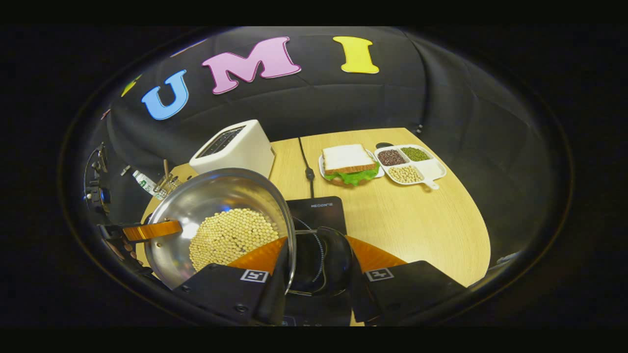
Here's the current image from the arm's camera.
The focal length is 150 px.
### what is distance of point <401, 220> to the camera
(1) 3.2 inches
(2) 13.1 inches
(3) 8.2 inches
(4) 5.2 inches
3

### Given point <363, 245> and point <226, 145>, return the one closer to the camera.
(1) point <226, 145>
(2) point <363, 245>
2

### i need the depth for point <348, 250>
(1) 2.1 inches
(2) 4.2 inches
2

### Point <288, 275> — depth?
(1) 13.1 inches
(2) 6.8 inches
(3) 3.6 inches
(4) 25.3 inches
3

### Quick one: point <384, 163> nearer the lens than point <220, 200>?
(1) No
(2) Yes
1

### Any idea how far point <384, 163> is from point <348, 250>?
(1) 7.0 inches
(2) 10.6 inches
2

